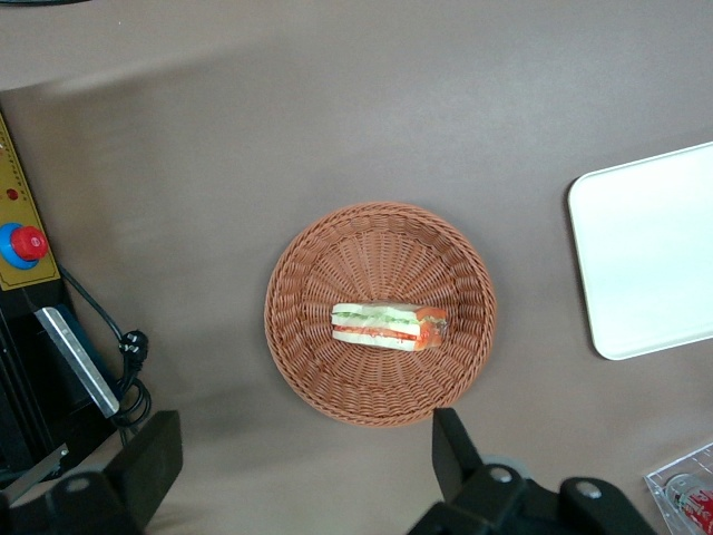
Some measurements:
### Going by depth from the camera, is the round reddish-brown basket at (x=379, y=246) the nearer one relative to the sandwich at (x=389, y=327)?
nope

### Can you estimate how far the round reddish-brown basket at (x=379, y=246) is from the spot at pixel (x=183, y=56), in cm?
35.4 cm

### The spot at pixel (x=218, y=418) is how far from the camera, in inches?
24.6 in

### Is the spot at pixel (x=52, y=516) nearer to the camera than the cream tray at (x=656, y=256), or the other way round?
the spot at pixel (x=52, y=516)

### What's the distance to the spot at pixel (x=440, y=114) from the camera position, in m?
0.565 m

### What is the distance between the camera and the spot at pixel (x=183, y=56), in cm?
55.5 cm

